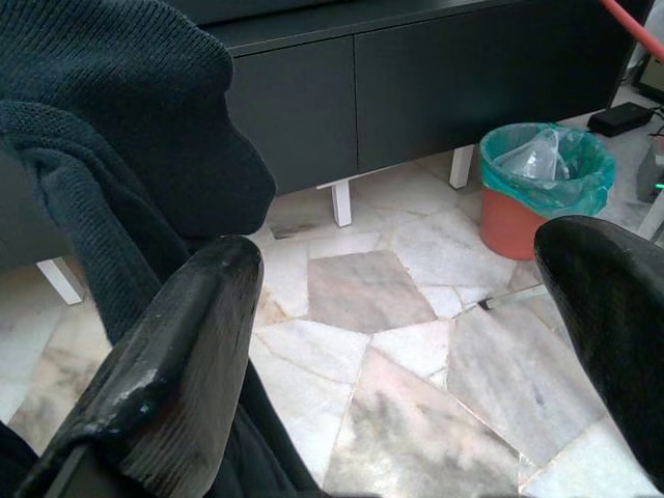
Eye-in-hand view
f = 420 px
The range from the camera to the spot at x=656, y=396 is 2.6 in.
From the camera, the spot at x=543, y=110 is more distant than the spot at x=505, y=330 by 5.9 in.
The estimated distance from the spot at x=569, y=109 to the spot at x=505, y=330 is 23.6 in.
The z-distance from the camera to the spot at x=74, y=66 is 3.6 in.
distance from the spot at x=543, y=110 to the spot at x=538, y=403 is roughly 26.9 in
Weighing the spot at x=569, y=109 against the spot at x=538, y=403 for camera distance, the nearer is the spot at x=538, y=403.
